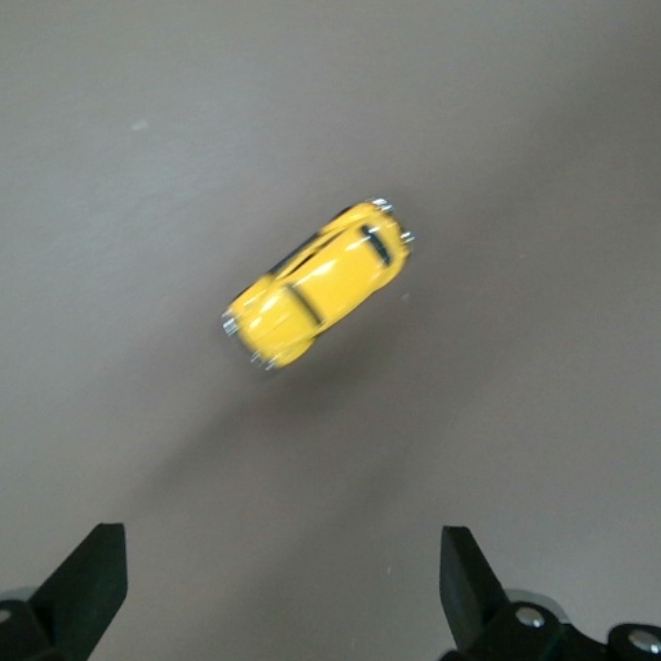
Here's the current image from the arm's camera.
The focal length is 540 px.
### How wide does the hand have to open to take the car at <316, 281>, in centimeters? Round it.
approximately 4 cm

### Distance of the car at <316, 281> from the lens, in centimeters? Round it.
approximately 29 cm

### real length of the car at <316, 281>, in centimeters? Round it.
approximately 11 cm

